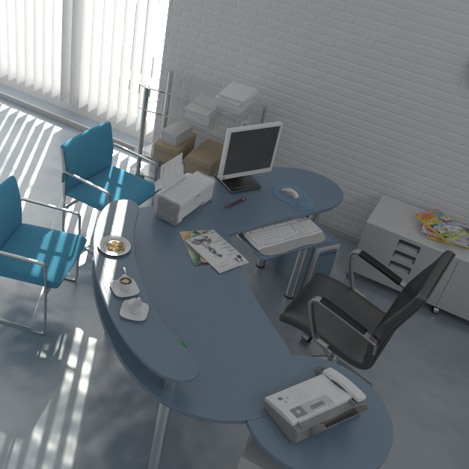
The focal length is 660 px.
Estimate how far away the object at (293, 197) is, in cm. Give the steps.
Endpoints: (275, 186), (313, 208)
True size ≈ 26.4 cm
Size in the image = √((313 - 275)² + (208 - 186)²) = 44 px
Depth = focal length × true size / size in the image = 660 × 26.4 / 44 = 396.0 cm
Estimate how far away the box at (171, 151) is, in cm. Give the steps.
Endpoints: (152, 153), (195, 144)
True size ≈ 33.7 cm
Size in the image = √((195 - 152)² + (153 - 144)²) = 44 px
Depth = focal length × true size / size in the image = 660 × 33.7 / 44 = 505.5 cm
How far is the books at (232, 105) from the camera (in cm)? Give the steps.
Endpoints: (214, 98), (254, 102)
True size ≈ 28.0 cm
Size in the image = √((254 - 214)² + (102 - 98)²) = 40 px
Depth = focal length × true size / size in the image = 660 × 28.0 / 40 = 462.0 cm
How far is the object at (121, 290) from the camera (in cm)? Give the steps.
Endpoints: (110, 288), (139, 289)
True size ≈ 12.7 cm
Size in the image = √((139 - 110)² + (289 - 288)²) = 29 px
Depth = focal length × true size / size in the image = 660 × 12.7 / 29 = 289.0 cm
